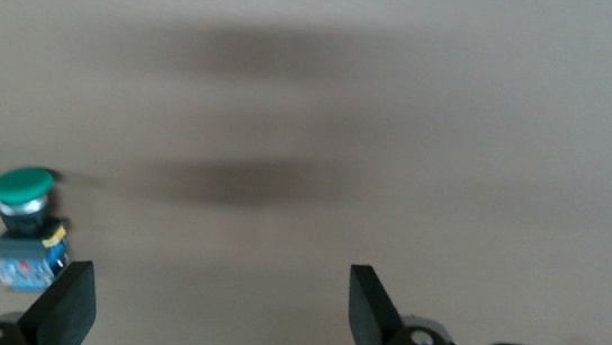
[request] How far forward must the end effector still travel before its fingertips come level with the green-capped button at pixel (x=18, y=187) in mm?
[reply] 112 mm
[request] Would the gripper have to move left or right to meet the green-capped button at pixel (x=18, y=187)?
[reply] left
